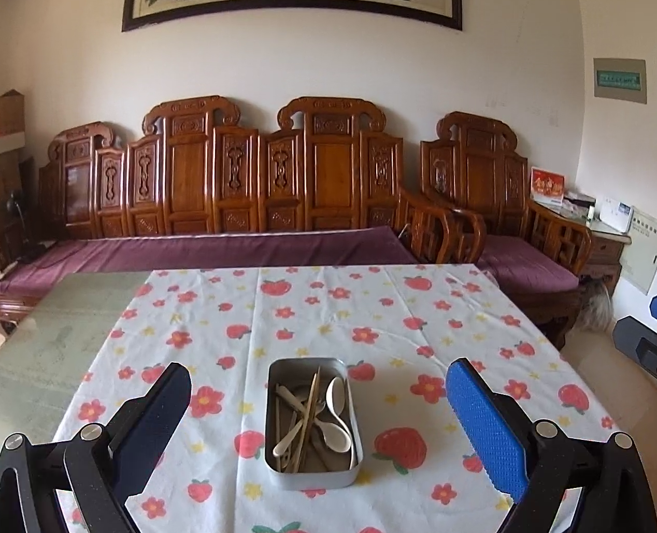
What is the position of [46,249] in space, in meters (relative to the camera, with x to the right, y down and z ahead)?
(-1.536, -0.108, 1.231)

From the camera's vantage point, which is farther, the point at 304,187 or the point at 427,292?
the point at 304,187

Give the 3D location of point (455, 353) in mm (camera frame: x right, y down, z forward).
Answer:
(259, 174, 594)

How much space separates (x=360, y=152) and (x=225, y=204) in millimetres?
694

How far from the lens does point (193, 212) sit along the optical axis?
4.737 ft

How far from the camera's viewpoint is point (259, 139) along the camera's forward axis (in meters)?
1.406

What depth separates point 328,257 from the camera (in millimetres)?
1236

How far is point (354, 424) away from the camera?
0.387 m

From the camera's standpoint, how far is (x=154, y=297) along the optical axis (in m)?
0.731

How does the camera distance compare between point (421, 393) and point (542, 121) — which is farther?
point (542, 121)

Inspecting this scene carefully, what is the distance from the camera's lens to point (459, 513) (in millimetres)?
295

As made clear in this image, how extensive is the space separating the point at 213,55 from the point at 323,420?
5.274 ft

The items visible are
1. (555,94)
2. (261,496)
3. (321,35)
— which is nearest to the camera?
(261,496)

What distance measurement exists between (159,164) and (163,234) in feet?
1.180

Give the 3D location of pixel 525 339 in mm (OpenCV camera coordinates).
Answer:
(459, 167, 627)

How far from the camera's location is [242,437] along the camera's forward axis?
1.343 ft

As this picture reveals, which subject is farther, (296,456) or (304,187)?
(304,187)

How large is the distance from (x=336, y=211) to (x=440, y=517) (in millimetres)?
1358

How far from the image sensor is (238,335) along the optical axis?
0.625 metres

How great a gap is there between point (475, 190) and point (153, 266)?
159.4 centimetres

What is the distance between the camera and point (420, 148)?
59.09 inches

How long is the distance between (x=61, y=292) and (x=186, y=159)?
2.986 feet

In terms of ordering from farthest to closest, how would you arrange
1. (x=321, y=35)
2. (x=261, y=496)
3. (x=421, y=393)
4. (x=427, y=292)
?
1. (x=321, y=35)
2. (x=427, y=292)
3. (x=421, y=393)
4. (x=261, y=496)
